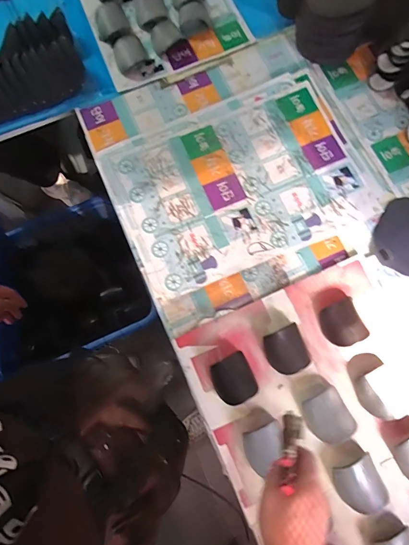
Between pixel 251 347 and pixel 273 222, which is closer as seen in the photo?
pixel 251 347

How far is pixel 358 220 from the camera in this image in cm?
81.3

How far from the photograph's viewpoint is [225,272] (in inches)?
30.46

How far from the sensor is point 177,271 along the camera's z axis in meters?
0.77

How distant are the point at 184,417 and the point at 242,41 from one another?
131.3 cm

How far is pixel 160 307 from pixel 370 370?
0.46 meters

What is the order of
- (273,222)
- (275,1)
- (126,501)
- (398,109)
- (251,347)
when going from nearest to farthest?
(126,501) → (251,347) → (273,222) → (398,109) → (275,1)

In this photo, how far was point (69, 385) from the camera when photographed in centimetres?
46.3

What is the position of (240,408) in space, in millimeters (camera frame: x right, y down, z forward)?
(73, 283, 695)

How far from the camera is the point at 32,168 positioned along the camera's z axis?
55.85 inches

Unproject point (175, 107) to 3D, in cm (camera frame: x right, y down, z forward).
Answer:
(-7.8, -42.6, 89.8)

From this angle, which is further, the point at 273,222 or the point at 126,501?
the point at 273,222

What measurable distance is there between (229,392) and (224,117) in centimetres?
67.1

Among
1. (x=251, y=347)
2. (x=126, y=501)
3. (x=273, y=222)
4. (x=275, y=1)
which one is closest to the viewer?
(x=126, y=501)

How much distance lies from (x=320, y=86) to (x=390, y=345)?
0.68 m

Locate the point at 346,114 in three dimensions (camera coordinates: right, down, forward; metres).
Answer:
(0.363, -0.405, 0.911)

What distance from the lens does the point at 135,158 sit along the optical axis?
84.3 cm

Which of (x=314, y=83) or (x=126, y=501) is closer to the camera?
(x=126, y=501)

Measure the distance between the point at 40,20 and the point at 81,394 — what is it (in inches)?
38.53

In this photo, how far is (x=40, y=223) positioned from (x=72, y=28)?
0.62 m

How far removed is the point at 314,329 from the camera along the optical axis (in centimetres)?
74.0

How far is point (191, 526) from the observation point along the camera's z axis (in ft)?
4.29

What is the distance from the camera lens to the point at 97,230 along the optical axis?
136.2 centimetres
